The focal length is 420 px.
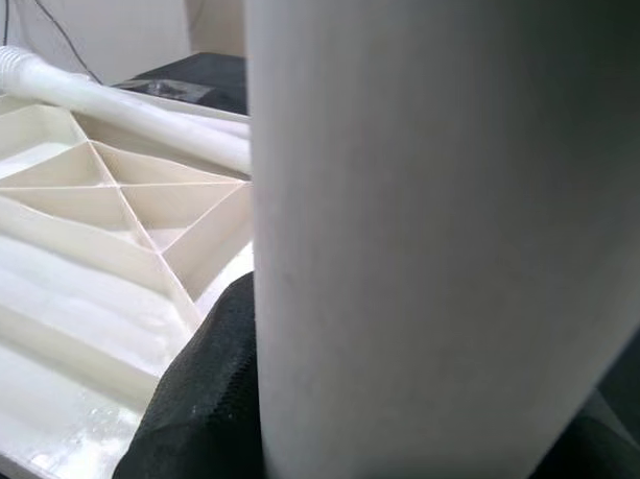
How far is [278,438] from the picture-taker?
0.191ft

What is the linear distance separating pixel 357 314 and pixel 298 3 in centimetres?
3.6

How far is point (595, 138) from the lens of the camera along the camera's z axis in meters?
0.04

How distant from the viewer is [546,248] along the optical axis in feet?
0.15

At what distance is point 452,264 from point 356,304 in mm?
13

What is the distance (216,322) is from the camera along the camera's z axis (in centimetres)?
6.3

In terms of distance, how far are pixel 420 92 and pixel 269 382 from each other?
0.130 ft

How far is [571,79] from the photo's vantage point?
0.04m

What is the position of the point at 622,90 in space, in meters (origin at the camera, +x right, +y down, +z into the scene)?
(0.028, -0.014, 0.039)

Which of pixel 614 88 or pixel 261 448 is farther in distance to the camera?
pixel 261 448

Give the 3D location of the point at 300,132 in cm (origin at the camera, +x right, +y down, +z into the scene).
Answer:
(-0.2, -1.2, 4.9)

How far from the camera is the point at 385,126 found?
0.145 ft

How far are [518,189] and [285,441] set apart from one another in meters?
0.04

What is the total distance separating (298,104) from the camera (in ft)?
0.16

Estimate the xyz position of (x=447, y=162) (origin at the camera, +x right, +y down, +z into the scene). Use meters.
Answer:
(0.013, -0.008, 0.043)

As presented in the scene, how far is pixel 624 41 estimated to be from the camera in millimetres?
38

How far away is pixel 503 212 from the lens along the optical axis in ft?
0.14
